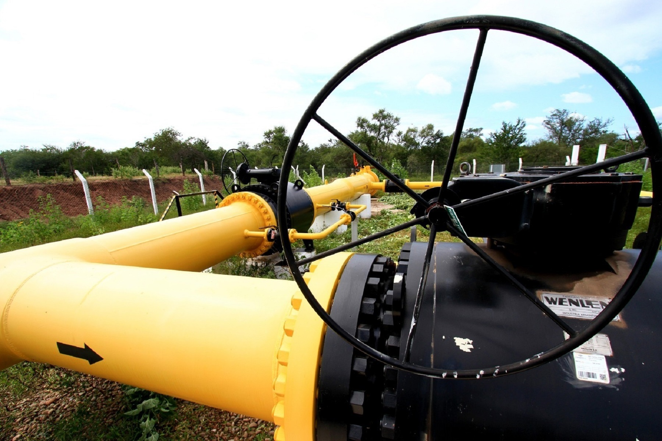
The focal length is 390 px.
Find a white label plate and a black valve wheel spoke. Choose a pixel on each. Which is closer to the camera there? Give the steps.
White label plate: pixel (575, 305), depth ~ 104.0 cm
Black valve wheel spoke: pixel (463, 111), depth ~ 86.3 cm
Comparison: 86.3 < 104.0
Closer: black valve wheel spoke
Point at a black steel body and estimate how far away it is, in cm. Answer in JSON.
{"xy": [549, 212], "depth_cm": 108.0}
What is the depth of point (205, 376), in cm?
120.8
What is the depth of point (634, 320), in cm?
97.9
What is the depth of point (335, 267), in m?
1.21
